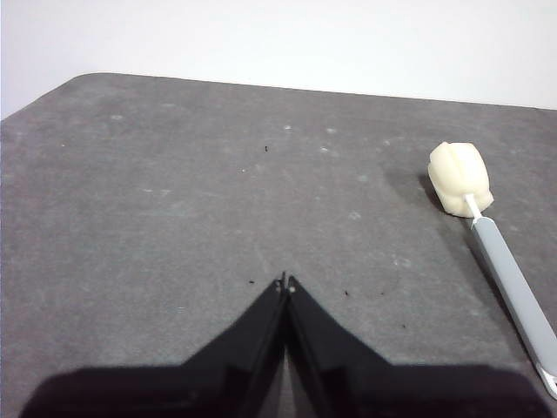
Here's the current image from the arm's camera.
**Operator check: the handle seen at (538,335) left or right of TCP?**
right

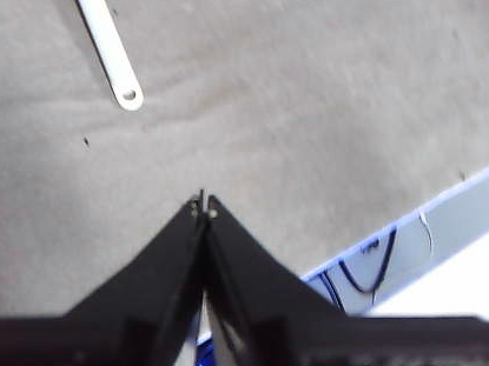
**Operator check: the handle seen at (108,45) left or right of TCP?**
left

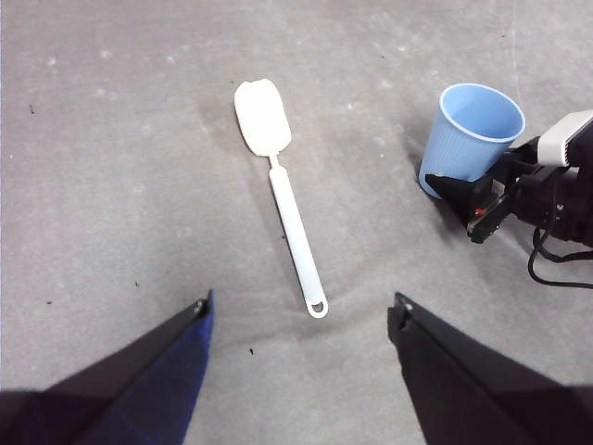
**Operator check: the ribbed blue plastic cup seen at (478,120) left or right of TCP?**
right

